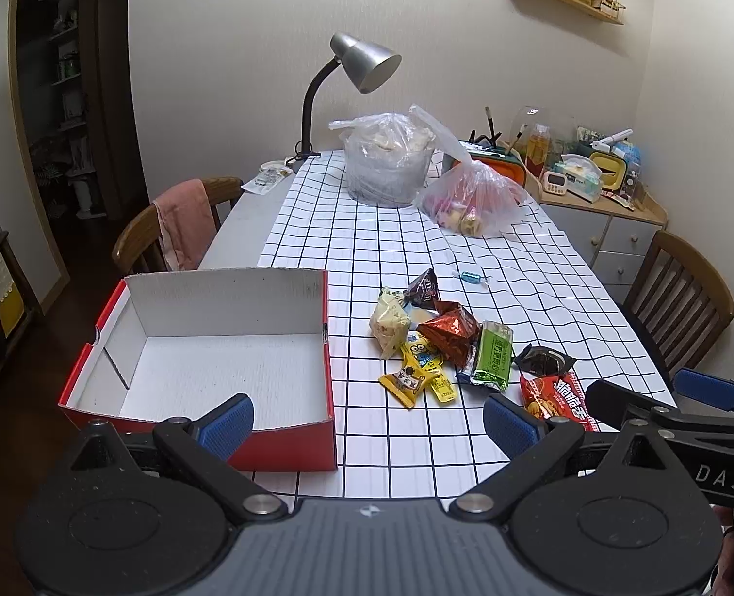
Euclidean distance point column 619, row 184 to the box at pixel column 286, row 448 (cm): 134
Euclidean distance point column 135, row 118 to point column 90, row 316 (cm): 110
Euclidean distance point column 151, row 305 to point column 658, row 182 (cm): 155
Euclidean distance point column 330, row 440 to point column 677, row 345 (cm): 121
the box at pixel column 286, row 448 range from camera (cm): 30
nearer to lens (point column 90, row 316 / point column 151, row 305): point column 151, row 305
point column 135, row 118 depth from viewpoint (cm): 97
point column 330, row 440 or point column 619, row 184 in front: point column 330, row 440
